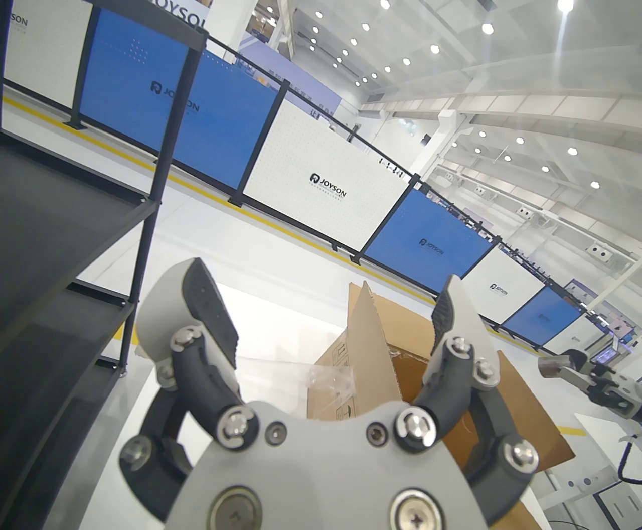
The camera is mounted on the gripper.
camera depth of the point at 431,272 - 3.12 metres
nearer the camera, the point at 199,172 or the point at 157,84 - the point at 157,84
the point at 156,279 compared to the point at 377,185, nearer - the point at 156,279
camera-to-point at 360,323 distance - 0.39 metres
